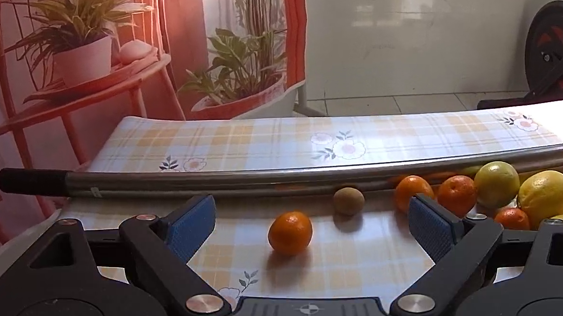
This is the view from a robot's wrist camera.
Question: Compared with 4.3 centimetres, is the small brown fruit at x=348, y=200 narrower?
Answer: yes

Question: Does the width of the lone mandarin fall short of 2 centimetres?
Answer: no

Question: Considering the location of the lone mandarin at x=289, y=233, what displacement along the camera's left/right, up/down and forward/back would the small brown fruit at x=348, y=200 need to reach it? I need it in cm. A rough figure will do.
Answer: 5 left, 2 down and 5 back

